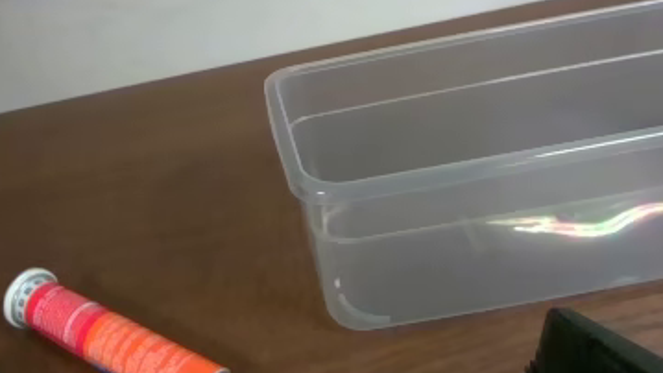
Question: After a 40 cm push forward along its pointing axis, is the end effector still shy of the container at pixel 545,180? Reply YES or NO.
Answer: NO

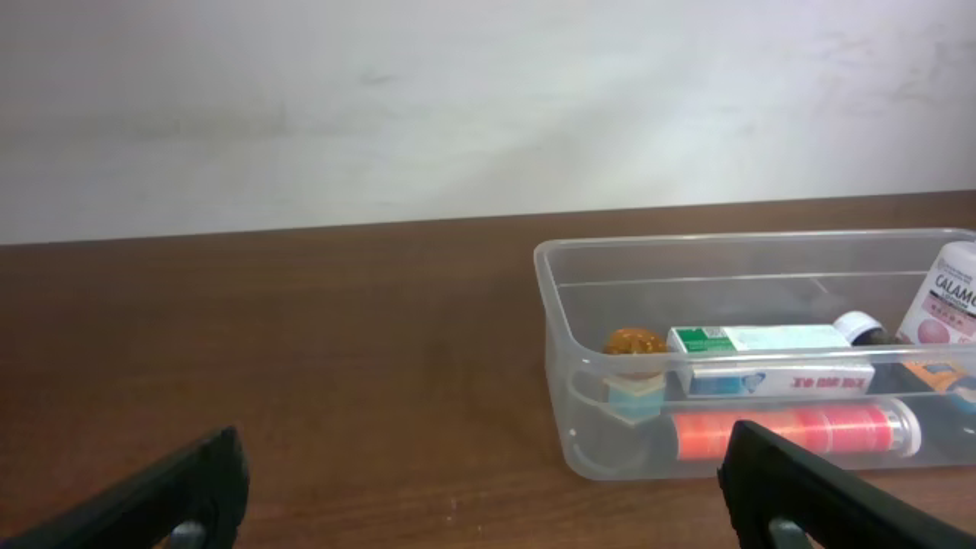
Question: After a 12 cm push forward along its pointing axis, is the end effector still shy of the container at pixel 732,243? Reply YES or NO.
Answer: YES

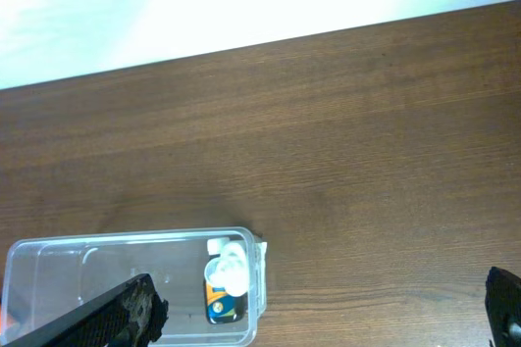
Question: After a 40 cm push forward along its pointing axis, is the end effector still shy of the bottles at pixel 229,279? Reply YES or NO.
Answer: NO

